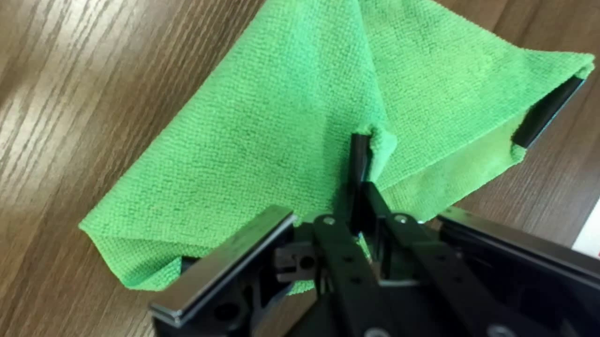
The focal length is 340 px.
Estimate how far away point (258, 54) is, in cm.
15.2
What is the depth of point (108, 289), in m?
0.177
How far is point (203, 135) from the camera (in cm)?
15.6
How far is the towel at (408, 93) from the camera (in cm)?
18.0
